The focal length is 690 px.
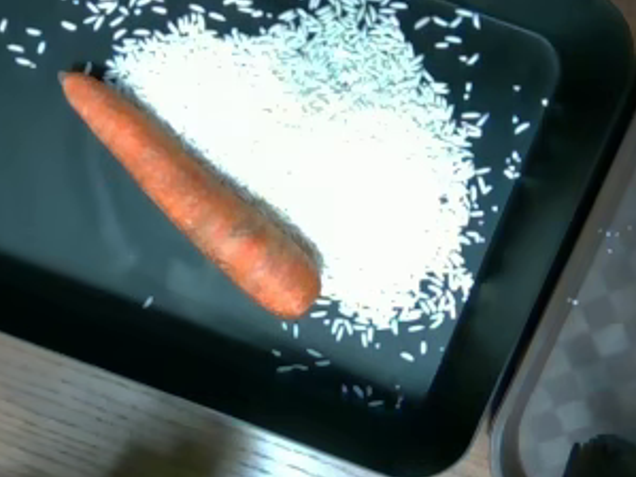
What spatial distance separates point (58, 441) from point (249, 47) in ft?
0.634

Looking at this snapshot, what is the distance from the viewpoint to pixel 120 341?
0.939 ft

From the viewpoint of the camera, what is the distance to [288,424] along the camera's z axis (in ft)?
0.910

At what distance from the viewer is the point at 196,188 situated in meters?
0.268

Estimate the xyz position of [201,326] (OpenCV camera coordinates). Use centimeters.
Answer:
(-5.1, 3.8, 29.5)

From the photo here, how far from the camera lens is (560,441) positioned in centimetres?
30.2

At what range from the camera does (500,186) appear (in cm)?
28.8

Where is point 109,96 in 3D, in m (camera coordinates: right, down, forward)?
(-0.084, -0.057, 0.270)

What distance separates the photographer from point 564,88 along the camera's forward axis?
282 mm

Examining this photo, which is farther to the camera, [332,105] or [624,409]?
[624,409]

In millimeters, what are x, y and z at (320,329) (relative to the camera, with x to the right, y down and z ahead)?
(0, 38, 296)

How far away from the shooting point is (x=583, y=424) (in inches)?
11.86

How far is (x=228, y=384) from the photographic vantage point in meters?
0.288

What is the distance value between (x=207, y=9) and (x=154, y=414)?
17.4 cm

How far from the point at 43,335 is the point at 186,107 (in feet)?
0.365

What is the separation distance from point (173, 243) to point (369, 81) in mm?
104

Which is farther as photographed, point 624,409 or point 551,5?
point 624,409

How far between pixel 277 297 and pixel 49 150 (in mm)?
115

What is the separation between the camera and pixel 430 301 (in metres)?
0.295

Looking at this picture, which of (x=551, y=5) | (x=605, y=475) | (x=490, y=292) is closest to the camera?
(x=605, y=475)

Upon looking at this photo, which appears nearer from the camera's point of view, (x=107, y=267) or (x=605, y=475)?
(x=605, y=475)

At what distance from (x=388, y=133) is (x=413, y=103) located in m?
0.015

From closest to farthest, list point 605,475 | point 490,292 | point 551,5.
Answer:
point 605,475 → point 551,5 → point 490,292
